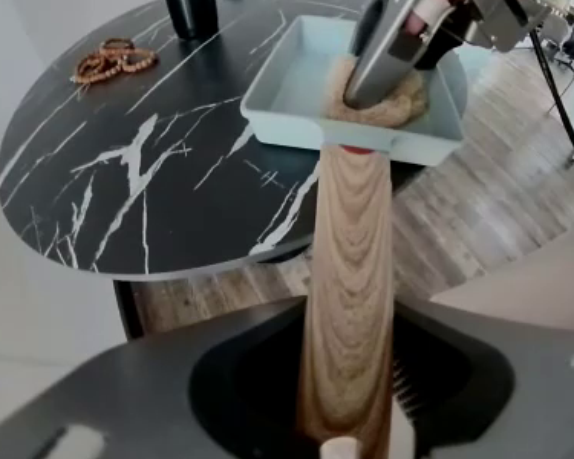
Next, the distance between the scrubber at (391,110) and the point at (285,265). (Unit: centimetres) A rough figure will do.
about 74 centimetres
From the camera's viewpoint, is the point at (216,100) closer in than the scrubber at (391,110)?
no
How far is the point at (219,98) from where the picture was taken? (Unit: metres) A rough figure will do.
about 0.21 metres
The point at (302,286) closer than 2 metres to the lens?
yes
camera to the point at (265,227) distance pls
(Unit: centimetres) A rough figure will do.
about 15 centimetres
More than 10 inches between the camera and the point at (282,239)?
no
